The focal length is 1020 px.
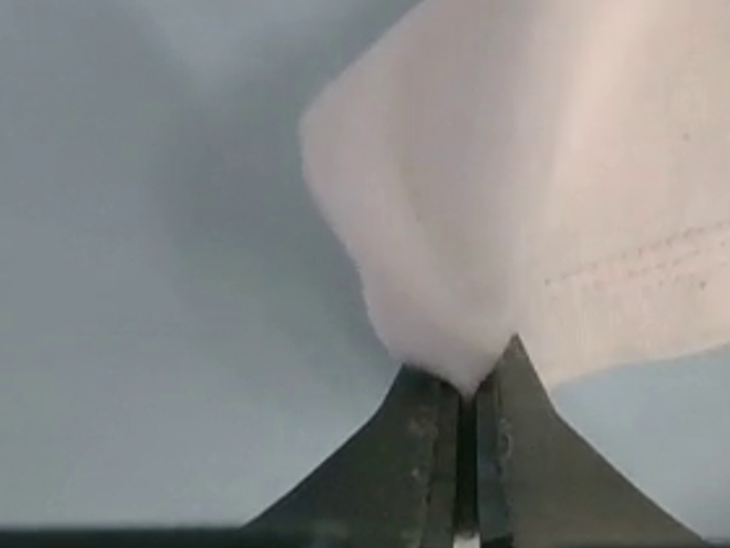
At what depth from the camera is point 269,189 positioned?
0.14 meters

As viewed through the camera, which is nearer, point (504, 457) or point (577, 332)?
point (504, 457)

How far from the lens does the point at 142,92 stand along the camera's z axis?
0.456ft

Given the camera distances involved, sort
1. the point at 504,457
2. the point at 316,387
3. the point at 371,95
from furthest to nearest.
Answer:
the point at 316,387
the point at 371,95
the point at 504,457

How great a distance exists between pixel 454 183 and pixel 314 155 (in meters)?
0.02

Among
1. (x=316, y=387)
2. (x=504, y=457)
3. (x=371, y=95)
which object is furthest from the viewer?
(x=316, y=387)

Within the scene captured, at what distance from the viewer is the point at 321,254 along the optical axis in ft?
0.49

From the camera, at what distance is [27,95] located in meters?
0.14

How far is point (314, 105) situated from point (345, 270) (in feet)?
0.08

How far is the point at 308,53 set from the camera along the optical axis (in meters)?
0.14

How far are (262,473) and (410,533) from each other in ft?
0.29

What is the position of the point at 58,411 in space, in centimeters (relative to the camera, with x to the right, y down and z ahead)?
(-4.5, 2.0, 15.9)

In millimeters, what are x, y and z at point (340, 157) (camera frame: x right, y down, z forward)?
(-3, -16, 139)

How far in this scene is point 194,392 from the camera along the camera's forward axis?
0.518 feet

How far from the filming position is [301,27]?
135 mm

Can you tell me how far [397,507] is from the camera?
0.09 m

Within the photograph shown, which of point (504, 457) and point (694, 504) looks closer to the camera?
point (504, 457)

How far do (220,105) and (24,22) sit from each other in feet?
0.09

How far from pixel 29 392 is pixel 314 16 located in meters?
0.07

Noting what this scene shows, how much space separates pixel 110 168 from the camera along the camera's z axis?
5.64 inches

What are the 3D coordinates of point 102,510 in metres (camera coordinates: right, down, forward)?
(-0.041, 0.037, 0.167)

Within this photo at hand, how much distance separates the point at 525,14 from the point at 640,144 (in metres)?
0.03
